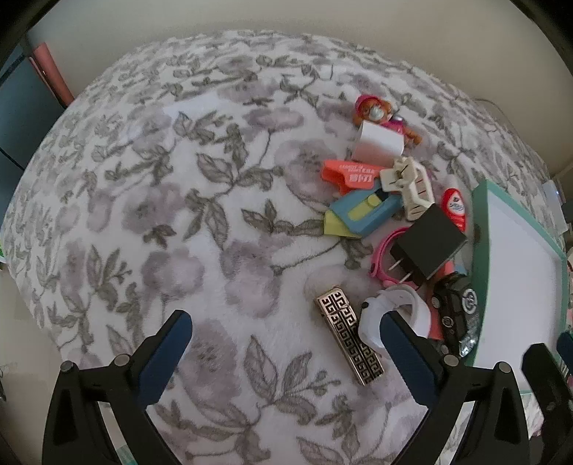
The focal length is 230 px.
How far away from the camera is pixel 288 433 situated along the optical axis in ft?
0.418

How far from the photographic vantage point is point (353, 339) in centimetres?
14.6

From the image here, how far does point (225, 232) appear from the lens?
18.8cm

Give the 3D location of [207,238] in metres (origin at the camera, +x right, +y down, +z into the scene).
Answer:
(-0.068, 0.005, 0.186)

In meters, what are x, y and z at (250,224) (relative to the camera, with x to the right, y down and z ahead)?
(-0.030, -0.007, 0.191)

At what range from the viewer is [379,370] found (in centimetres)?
13.6

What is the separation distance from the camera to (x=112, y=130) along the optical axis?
0.814 feet

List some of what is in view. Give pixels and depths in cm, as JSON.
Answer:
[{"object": "gold patterned bar", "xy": [349, 341], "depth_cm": 14.6}, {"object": "floral bed cover", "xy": [145, 201], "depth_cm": 20.0}, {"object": "doll", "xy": [375, 112], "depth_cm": 20.5}, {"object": "black charger", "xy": [430, 249], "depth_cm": 14.0}]

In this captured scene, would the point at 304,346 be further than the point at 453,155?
No

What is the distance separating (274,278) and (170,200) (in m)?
0.127

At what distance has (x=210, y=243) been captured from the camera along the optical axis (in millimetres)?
184

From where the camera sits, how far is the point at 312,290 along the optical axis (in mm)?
172

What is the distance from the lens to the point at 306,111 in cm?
24.2

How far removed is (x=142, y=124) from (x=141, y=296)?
0.226 meters

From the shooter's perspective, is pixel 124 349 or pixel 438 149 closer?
pixel 124 349

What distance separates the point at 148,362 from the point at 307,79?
0.329m

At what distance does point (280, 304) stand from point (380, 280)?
0.085m

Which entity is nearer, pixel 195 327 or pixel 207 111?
pixel 195 327
